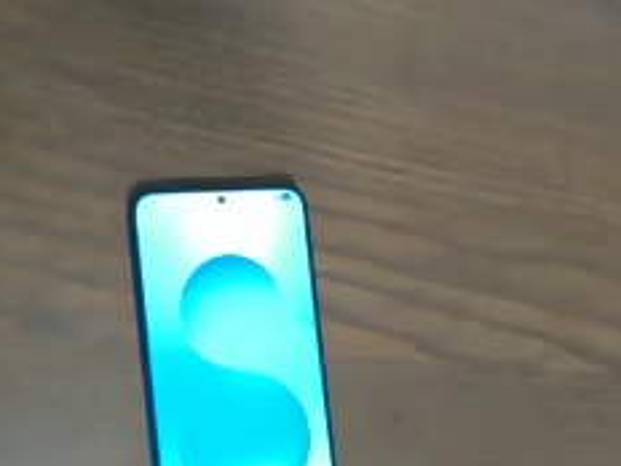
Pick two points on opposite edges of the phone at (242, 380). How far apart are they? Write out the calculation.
Real size ~ 7.4 cm
Edge pixels: (146, 391), (324, 371)
Size in the image = sqrt((324 - 146)**2 + (391 - 371)**2) = 179 px
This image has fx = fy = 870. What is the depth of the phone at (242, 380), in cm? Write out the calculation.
Distance from the camera = focal length * real size / size in the image = 870 * 7.4 / 179 = 36.0 cm
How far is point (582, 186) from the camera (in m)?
0.442
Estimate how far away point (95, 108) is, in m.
0.344
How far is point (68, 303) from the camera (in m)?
0.332
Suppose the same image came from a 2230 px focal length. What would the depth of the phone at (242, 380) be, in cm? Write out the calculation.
Distance from the camera = focal length * real size / size in the image = 2230 * 7.4 / 179 = 92.2 cm
